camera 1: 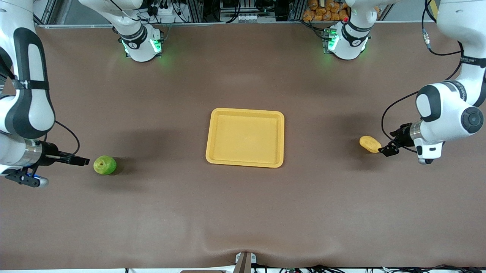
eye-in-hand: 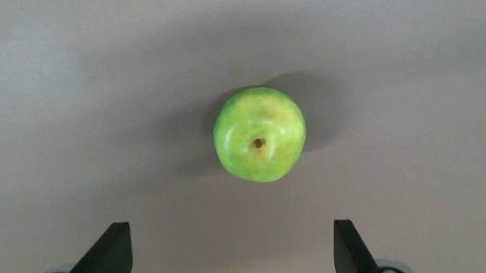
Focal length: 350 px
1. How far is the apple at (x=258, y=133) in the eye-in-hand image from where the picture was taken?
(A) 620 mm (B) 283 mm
B
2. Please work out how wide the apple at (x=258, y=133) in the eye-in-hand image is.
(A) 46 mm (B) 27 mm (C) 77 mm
C
